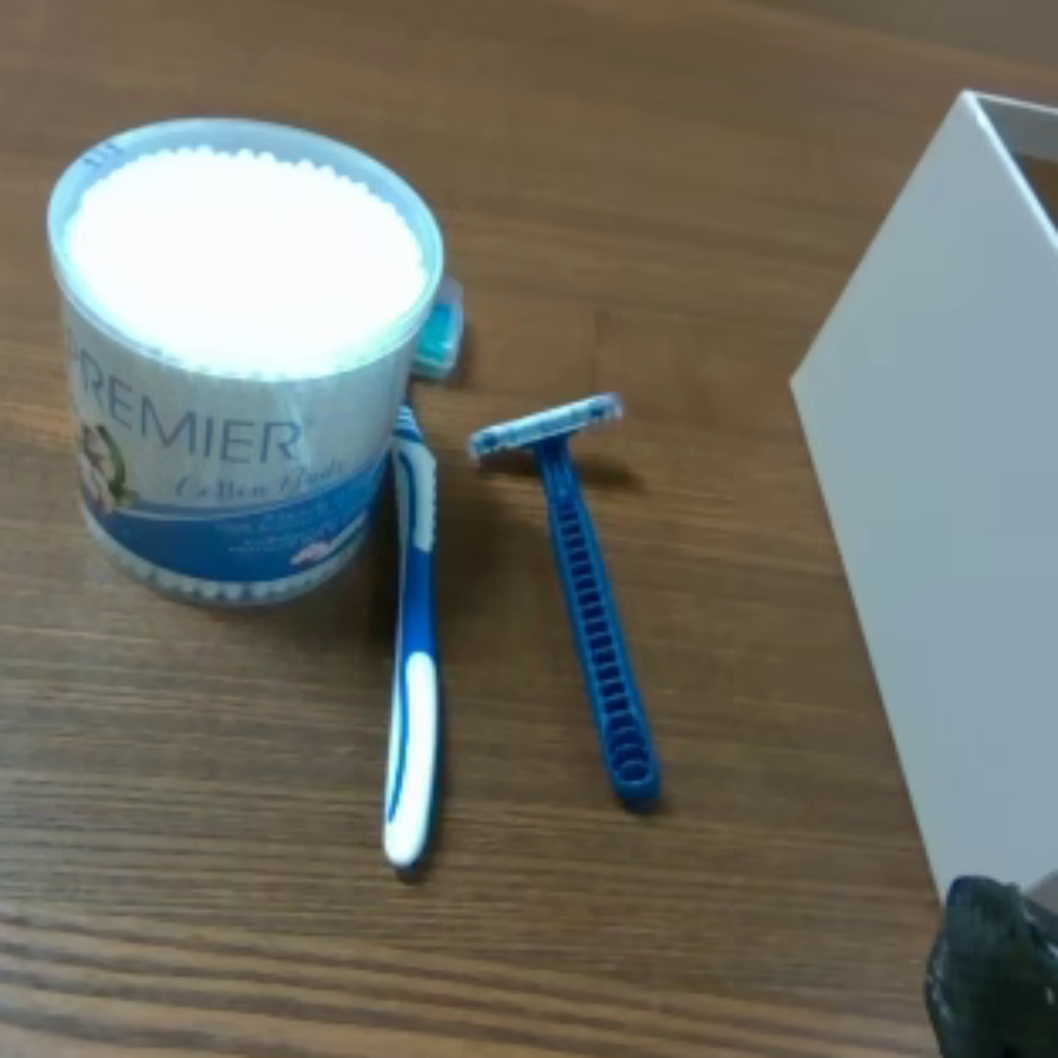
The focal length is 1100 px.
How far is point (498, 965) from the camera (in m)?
0.218
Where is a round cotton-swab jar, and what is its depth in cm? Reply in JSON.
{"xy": [248, 251], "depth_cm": 22.0}
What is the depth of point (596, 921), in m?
0.228
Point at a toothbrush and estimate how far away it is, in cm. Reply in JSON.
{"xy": [414, 738], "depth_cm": 23.3}
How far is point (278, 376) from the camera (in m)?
0.204
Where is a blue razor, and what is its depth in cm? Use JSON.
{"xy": [539, 434], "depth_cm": 29.7}
